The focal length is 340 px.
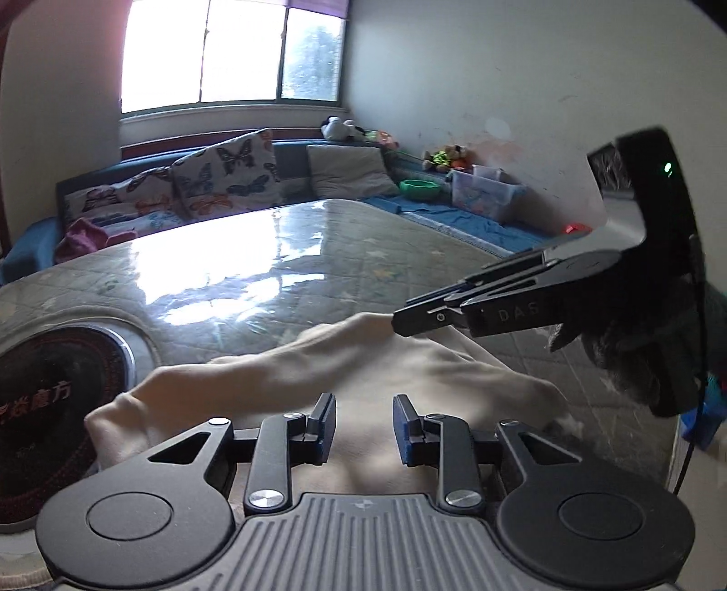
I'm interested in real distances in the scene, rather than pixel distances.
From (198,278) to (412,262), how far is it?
0.266 metres

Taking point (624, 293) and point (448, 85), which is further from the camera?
point (448, 85)

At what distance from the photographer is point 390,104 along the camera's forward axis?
7.789ft

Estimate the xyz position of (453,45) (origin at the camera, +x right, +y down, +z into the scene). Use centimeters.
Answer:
(63.8, -196.7, 174.9)

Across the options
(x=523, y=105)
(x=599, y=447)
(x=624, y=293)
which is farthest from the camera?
(x=523, y=105)

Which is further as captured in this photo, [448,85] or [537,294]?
[448,85]

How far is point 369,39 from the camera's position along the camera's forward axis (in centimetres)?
221.5

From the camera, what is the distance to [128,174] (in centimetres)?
131.0

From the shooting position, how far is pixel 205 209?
5.067 feet

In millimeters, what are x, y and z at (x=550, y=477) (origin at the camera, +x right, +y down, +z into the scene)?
(43, 36, 63)

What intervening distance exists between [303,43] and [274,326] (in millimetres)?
3153

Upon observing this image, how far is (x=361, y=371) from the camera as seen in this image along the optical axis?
0.224 m

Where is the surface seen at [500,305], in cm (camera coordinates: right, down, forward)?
(6.7, -0.8, 15.8)

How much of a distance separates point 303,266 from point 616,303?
330mm

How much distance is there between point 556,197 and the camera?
5.644 feet

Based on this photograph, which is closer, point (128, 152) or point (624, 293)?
point (624, 293)

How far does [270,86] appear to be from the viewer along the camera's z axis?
7.466 ft

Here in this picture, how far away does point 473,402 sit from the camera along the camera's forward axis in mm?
195

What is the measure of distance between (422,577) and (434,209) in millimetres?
2023

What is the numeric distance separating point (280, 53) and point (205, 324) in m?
3.000

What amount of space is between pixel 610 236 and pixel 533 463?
0.154 metres

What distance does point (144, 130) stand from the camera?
5.672 ft

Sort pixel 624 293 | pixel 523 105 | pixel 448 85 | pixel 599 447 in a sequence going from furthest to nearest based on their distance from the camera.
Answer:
pixel 448 85 → pixel 523 105 → pixel 599 447 → pixel 624 293
